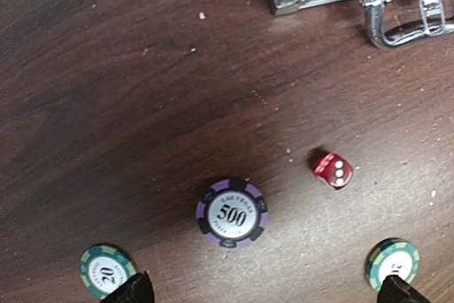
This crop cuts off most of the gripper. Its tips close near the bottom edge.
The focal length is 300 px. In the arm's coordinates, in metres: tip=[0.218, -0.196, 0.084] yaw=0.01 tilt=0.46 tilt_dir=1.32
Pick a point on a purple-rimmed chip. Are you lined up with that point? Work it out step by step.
Purple-rimmed chip: pixel (232, 216)
Going straight down, the gripper lands at: (250, 235)
Error right in the picture ≈ -0.010 m
Error up in the picture ≈ 0.012 m
Picture right, in the arm's axes = (cos(yaw), sin(yaw)) = (cos(0.01), sin(0.01)) = (1.000, 0.010)
Picture up, in the arm's axes = (-sin(yaw), cos(yaw)) = (-0.010, 1.000)
Move = error right × picture right + error up × picture up = -0.010 × (1.000, 0.010) + 0.012 × (-0.010, 1.000) = (-0.010, 0.012) m
Goal = tip + move = (0.218, -0.196) + (-0.010, 0.012) = (0.208, -0.184) m
Length of the move = √((-0.010)² + 0.012²) = 0.016 m
Lined up (within 0.02 m)? 0.016 < 0.02, so yes
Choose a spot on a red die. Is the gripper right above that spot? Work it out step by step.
Red die: pixel (332, 169)
Going straight down, the gripper lands at: (250, 235)
Error right in the picture ≈ 0.044 m
Error up in the picture ≈ 0.039 m
Picture right, in the arm's axes = (cos(yaw), sin(yaw)) = (cos(0.01), sin(0.01)) = (1.000, 0.010)
Picture up, in the arm's axes = (-sin(yaw), cos(yaw)) = (-0.010, 1.000)
Move = error right × picture right + error up × picture up = 0.044 × (1.000, 0.010) + 0.039 × (-0.010, 1.000) = (0.044, 0.039) m
Goal = tip + move = (0.218, -0.196) + (0.044, 0.039) = (0.262, -0.157) m
Length of the move = √(0.044² + 0.039²) = 0.059 m
Lined up (within 0.02 m)? 0.059 ≥ 0.02, so no
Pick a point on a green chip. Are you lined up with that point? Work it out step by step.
Green chip: pixel (106, 268)
Going straight down, the gripper lands at: (250, 235)
Error right in the picture ≈ -0.089 m
Error up in the picture ≈ -0.026 m
Picture right, in the arm's axes = (cos(yaw), sin(yaw)) = (cos(0.01), sin(0.01)) = (1.000, 0.010)
Picture up, in the arm's axes = (-sin(yaw), cos(yaw)) = (-0.010, 1.000)
Move = error right × picture right + error up × picture up = -0.089 × (1.000, 0.010) + (-0.026) × (-0.010, 1.000) = (-0.089, -0.027) m
Goal = tip + move = (0.218, -0.196) + (-0.089, -0.027) = (0.129, -0.223) m
Length of the move = √((-0.089)² + (-0.027)²) = 0.093 m
Lined up (within 0.02 m)? 0.093 ≥ 0.02, so no
